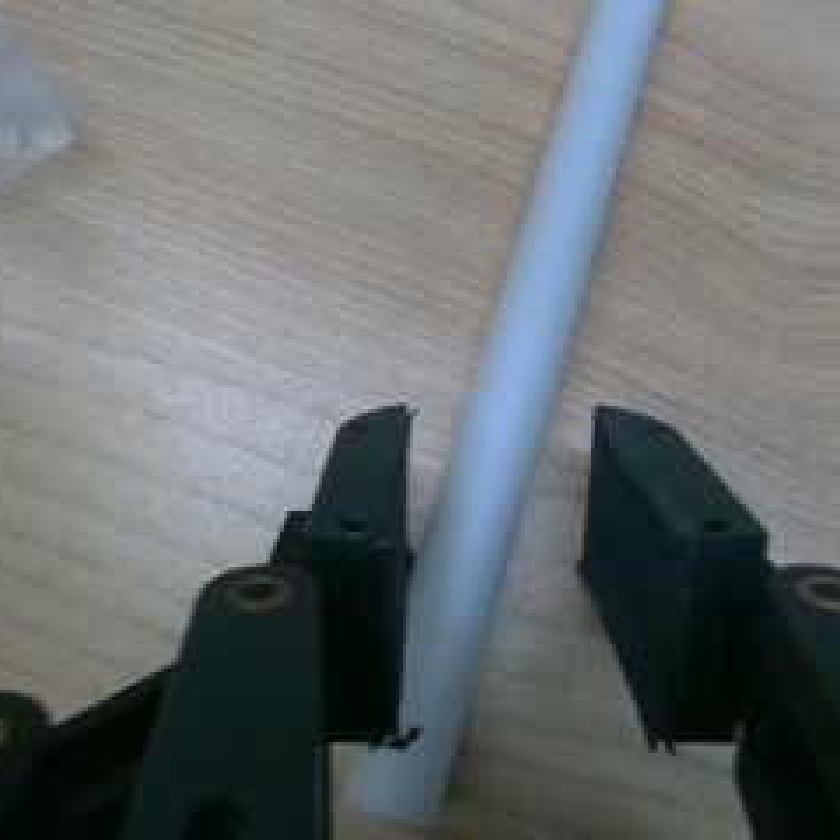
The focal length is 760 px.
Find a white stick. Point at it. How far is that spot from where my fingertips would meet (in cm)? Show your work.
Where the fingertips would meet: at (496, 463), depth ~ 11.2 cm
White stick: at (397, 782), depth ~ 8.9 cm
Forward = object depth - fingertip depth = 8.9 - 11.2 = -2.3 cm
Right of the fingertips ~ -1.3 cm
Down from the fingertips ~ 3.6 cm
Total distance = sqrt(forward**2 + right**2 + down**2) = sqrt((-2.3)**2 + (-1.3)**2 + 3.6**2) = 4.5 cm
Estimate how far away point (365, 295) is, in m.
0.124
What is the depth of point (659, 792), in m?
0.101
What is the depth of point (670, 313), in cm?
12.2
